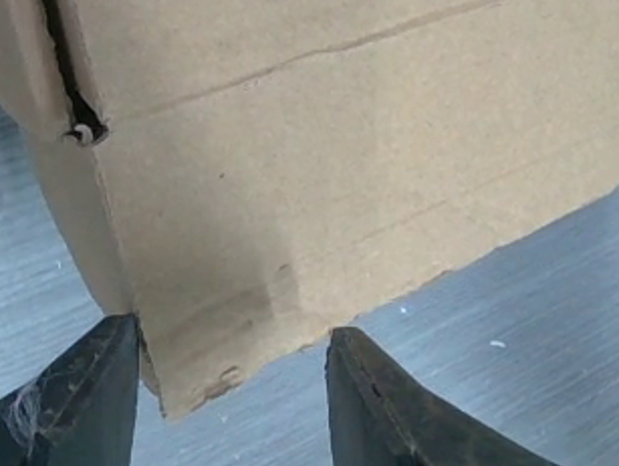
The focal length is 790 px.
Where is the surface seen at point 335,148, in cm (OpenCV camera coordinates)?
(0.5, -1.6, 15.2)

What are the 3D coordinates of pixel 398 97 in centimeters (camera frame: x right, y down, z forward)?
(1.7, -2.6, 15.7)

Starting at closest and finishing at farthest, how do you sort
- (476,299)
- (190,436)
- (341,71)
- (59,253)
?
(341,71), (59,253), (190,436), (476,299)

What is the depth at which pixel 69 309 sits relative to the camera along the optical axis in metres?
0.216

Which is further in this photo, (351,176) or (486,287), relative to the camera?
(486,287)

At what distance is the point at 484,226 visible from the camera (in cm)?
18.4

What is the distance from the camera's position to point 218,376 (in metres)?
0.155

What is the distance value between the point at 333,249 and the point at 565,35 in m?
0.072

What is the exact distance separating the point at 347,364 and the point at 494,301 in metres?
0.212

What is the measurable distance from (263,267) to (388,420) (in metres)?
0.061

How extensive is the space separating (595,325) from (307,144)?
0.264 metres

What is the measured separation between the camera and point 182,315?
0.477 ft

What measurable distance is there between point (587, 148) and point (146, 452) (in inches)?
6.27

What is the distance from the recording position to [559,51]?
0.179m

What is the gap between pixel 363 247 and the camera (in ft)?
0.540

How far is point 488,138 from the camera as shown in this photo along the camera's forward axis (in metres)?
0.175

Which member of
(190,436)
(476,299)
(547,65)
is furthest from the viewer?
(476,299)

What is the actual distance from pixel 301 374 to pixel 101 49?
6.94 inches

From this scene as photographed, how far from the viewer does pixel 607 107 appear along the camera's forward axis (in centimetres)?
19.5

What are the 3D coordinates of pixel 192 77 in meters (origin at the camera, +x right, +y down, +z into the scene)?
(-0.020, -0.026, 0.131)

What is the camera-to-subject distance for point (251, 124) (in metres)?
0.140

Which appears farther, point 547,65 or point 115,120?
point 547,65

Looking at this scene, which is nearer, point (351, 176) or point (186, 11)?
point (186, 11)
